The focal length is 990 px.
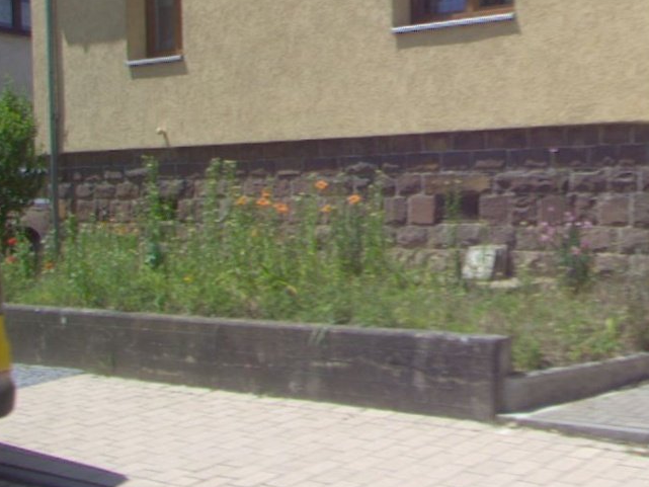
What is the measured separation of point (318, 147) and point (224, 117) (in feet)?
4.42

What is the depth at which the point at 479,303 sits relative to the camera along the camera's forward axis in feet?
22.4

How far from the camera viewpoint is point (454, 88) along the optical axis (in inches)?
363

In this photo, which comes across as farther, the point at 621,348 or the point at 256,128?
the point at 256,128

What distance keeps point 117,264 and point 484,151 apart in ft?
10.9

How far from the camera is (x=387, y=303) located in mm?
7044

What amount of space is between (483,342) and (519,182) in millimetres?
3144

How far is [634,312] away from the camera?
273 inches

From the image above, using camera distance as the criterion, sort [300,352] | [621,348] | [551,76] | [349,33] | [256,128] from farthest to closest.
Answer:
[256,128] > [349,33] > [551,76] > [300,352] > [621,348]

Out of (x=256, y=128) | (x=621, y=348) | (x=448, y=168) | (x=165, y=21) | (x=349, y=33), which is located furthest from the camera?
(x=165, y=21)

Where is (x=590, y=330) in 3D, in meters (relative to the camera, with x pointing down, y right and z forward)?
(0.60, 1.90, 6.92)

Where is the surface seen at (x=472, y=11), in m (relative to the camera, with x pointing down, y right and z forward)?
(-2.12, 1.41, 9.34)

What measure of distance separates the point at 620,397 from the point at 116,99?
8.14m

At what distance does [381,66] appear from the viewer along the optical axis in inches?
385

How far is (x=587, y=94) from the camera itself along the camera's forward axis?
825cm

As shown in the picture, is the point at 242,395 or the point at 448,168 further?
the point at 448,168

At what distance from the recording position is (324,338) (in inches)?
270

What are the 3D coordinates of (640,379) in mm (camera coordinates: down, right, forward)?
(905, 2182, 6642)

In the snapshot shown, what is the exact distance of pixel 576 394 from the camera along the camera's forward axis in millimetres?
6265

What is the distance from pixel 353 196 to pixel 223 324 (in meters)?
1.69

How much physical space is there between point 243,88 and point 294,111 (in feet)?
2.59

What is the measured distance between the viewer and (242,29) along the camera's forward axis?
11.1m

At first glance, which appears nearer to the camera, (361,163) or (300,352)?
(300,352)
